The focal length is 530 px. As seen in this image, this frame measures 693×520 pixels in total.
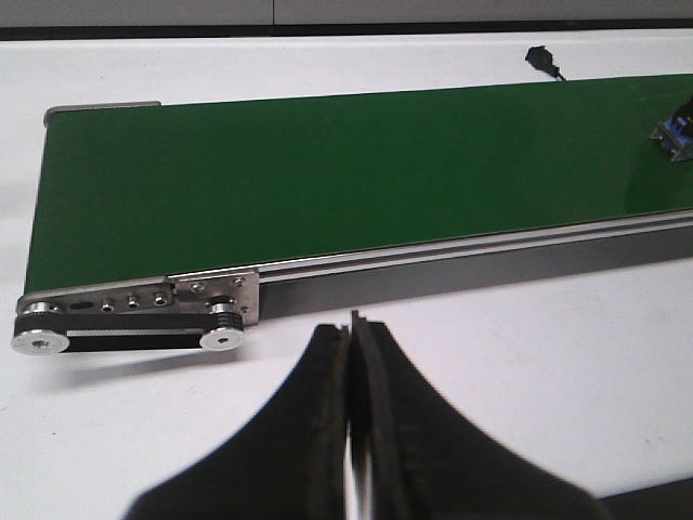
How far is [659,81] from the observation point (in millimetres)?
476

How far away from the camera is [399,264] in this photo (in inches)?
13.98

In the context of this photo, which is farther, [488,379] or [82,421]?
[488,379]

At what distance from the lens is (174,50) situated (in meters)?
0.544

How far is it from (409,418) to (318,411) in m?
0.014

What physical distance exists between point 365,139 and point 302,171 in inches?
2.30

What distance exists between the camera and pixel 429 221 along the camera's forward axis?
0.356 metres

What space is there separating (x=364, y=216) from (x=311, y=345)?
0.814 feet

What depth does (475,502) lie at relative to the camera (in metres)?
0.058

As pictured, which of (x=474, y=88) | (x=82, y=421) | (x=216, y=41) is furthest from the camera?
(x=216, y=41)

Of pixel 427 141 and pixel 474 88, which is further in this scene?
pixel 474 88

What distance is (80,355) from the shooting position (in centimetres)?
34.8

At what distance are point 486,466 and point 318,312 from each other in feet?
1.063

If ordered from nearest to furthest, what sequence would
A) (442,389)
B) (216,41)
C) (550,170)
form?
(442,389), (550,170), (216,41)

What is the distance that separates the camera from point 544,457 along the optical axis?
1.122ft

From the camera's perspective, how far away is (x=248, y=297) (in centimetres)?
34.0

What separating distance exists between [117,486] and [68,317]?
10.2 centimetres

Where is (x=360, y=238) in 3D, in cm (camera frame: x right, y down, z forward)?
(0.8, 0.2, 34.2)

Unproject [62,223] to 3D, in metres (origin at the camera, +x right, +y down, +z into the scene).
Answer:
(-0.173, -0.007, 0.325)

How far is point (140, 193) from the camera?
0.345 m

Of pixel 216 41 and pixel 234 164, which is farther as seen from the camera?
pixel 216 41

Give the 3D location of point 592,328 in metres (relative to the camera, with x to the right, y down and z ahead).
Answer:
(0.184, 0.070, 0.402)

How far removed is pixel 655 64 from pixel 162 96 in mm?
552
